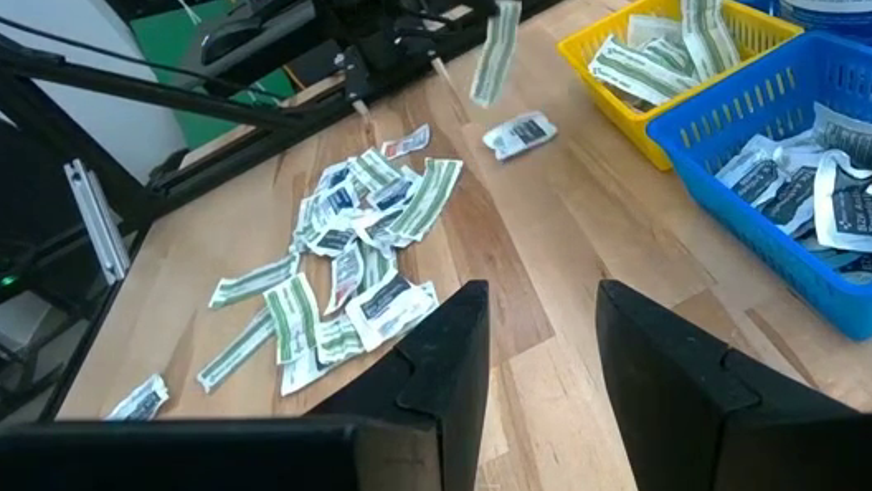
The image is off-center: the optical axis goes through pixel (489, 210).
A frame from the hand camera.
Operator: From the gripper's fingertips, what is the position of the white printed packet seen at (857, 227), in inches? Axes: x right, y down, z forward.
Robot: 5.7, -0.4, 4.6
